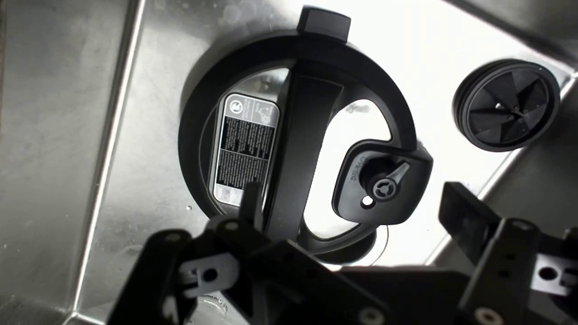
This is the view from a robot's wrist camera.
width across the label at pixel (251, 113): 0.047 m.
the label at pixel (251, 113) camera distance: 0.279 m.
